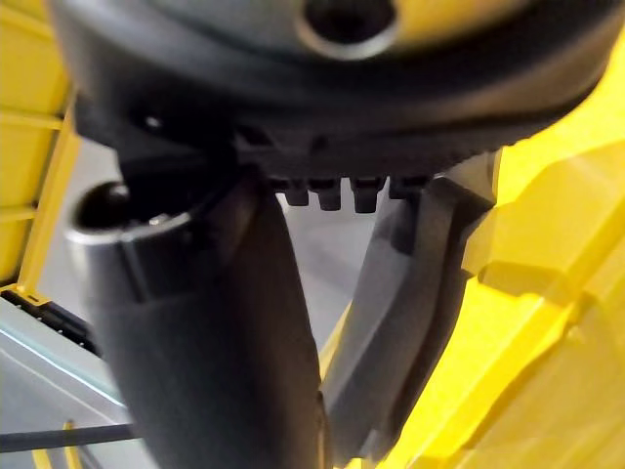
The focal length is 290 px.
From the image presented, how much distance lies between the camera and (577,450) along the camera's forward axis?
86 millimetres

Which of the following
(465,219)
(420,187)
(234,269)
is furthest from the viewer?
(420,187)

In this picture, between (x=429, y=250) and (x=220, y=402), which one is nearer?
(x=220, y=402)

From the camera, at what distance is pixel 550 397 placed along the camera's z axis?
3.40 inches

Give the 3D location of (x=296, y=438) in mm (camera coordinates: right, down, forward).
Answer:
(-6, 49, 73)

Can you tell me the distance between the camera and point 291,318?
0.244 ft

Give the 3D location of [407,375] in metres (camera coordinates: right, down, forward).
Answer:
(0.034, 0.052, 0.114)

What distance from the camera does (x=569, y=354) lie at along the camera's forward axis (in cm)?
8.1

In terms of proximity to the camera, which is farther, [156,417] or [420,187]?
[420,187]

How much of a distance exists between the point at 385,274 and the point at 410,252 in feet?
0.040

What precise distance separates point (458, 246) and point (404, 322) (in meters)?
0.042

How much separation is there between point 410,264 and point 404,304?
15 mm

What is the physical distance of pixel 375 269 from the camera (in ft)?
0.369

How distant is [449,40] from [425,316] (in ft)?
0.295

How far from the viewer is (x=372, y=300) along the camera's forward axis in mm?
112

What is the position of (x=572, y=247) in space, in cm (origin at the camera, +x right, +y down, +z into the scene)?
(6.6, 0.2, 7.6)

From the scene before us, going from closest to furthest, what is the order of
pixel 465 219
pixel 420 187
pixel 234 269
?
1. pixel 234 269
2. pixel 465 219
3. pixel 420 187

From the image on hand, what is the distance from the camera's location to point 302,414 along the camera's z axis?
76 mm

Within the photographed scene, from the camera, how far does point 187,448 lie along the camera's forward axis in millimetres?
63

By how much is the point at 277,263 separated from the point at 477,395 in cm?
7.4

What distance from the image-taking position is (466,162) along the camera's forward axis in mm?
108

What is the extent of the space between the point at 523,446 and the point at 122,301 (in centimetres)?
12.1
